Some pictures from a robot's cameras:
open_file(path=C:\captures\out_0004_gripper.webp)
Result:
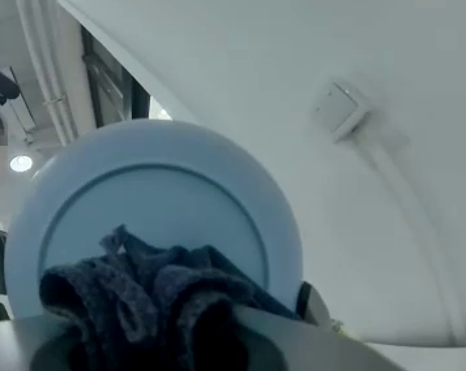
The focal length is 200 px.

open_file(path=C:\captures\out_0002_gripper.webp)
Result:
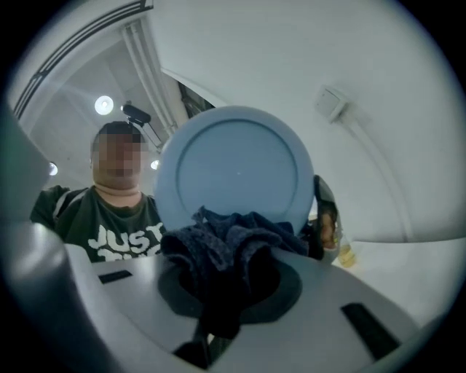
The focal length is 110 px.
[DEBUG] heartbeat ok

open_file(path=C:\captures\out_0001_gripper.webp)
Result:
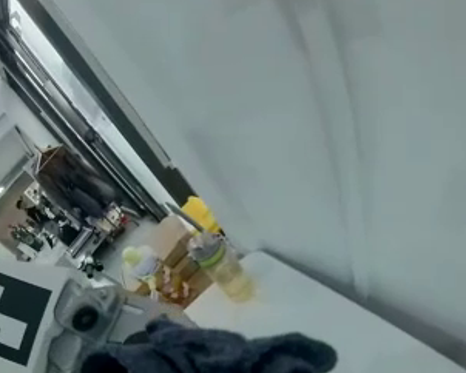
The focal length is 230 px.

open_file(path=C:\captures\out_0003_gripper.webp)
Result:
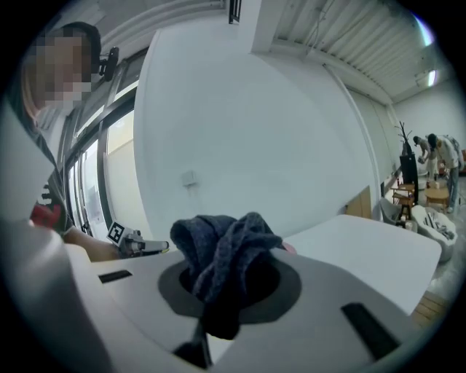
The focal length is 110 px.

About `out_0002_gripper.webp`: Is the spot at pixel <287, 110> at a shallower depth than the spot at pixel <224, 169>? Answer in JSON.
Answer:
{"estimate": false}
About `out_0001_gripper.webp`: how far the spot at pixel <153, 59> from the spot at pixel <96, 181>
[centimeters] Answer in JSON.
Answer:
{"estimate_cm": 284.0}
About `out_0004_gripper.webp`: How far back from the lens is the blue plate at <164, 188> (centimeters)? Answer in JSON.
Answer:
{"estimate_cm": 12.1}
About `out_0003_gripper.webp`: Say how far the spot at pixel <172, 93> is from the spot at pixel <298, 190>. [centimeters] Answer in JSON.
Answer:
{"estimate_cm": 124.6}
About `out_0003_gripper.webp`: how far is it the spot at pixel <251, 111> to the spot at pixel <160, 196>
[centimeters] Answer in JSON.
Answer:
{"estimate_cm": 86.4}
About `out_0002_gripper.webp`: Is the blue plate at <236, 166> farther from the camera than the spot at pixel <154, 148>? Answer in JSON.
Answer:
{"estimate": false}
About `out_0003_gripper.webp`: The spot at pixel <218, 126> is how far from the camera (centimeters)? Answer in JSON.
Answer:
{"estimate_cm": 68.0}
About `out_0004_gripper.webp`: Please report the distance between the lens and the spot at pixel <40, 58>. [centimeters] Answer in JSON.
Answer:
{"estimate_cm": 183.9}
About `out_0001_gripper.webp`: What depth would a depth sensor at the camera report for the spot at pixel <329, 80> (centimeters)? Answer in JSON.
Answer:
{"estimate_cm": 23.0}
